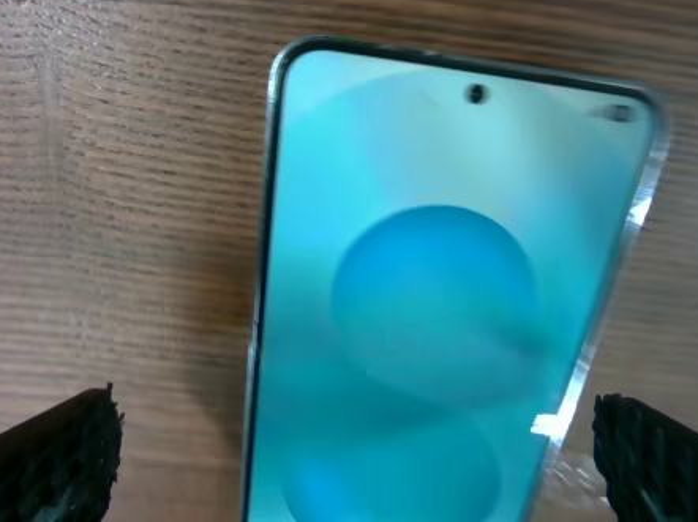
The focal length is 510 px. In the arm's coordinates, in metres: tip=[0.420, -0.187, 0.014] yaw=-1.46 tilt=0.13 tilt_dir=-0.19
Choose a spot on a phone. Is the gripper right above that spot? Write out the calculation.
Phone: pixel (463, 167)
Spot straight below the gripper: (360, 373)
Error right in the image: about 0.019 m
Error up in the image: about 0.044 m
Image right, in the arm's axes = (cos(yaw), sin(yaw)) = (cos(-1.46), sin(-1.46)) = (0.111, -0.994)
Image up, in the arm's axes = (-sin(yaw), cos(yaw)) = (0.994, 0.111)
Move = error right * image right + error up * image up = 0.019 * (0.111, -0.994) + 0.044 * (0.994, 0.111) = (0.046, -0.014) m
Goal = tip + move = (0.420, -0.187) + (0.046, -0.014) = (0.466, -0.201) m
Length of the move = sqrt(0.046^2 + (-0.014)^2) = 0.048 m
Lined up (within 0.02 m)? 0.048 >= 0.02, so no
